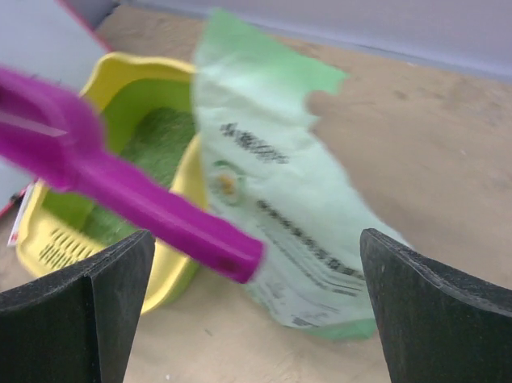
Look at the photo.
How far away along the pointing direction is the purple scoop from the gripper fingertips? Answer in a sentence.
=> Ignoring sideways offset, the purple scoop is ahead of the fingertips along the gripper's axis by 0.076 metres.
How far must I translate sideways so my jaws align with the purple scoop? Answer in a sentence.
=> The horizontal offset in the image from the tool tip to the purple scoop is 0.127 metres to the left.
